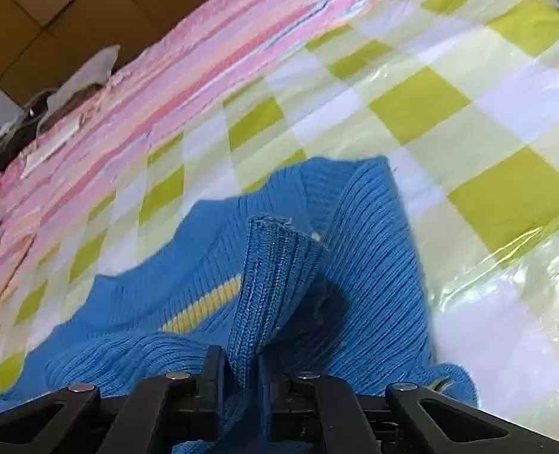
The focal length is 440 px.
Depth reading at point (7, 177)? approximately 1142 mm
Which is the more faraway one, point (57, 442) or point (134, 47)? point (134, 47)
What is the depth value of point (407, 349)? approximately 164 mm
